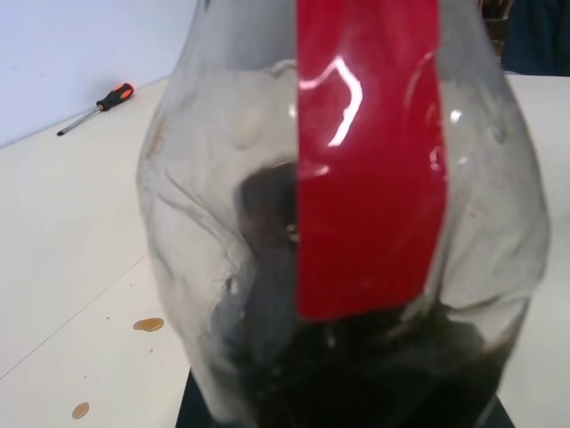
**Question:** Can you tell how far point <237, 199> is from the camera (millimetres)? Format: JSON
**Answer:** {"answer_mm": 194}

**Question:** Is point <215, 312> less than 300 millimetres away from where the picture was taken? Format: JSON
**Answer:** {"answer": true}

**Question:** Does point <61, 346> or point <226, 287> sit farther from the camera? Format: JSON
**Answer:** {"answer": "point <61, 346>"}

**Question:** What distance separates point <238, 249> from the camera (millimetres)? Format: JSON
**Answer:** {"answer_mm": 182}

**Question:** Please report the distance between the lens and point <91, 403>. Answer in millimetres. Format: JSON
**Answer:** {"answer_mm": 208}

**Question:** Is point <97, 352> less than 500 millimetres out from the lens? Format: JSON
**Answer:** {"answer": true}

